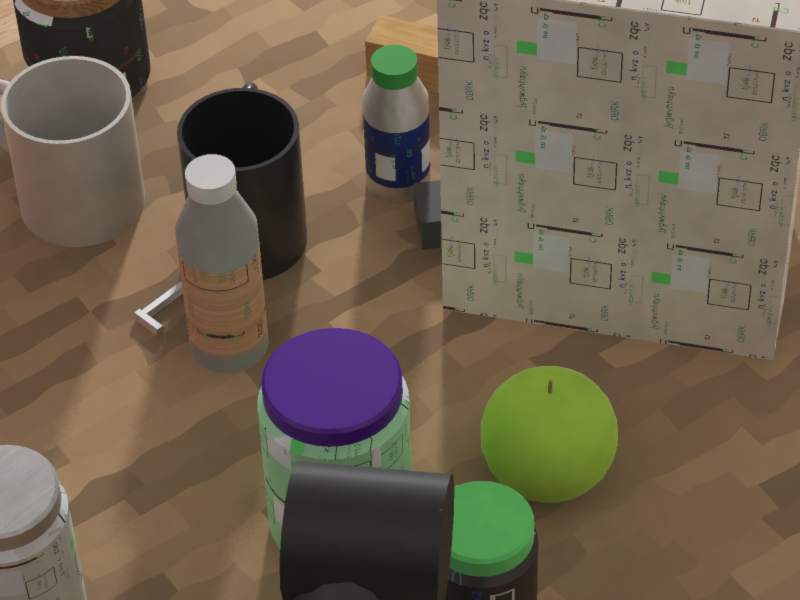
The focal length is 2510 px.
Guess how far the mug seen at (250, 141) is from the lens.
approx. 5.5 feet
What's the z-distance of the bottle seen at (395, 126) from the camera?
approx. 5.4 feet
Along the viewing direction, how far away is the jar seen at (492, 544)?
approx. 4.4 feet
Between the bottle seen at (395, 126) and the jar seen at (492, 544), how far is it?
approx. 1.3 feet
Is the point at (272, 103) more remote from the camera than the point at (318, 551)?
yes
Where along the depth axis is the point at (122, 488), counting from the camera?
approx. 5.0 feet
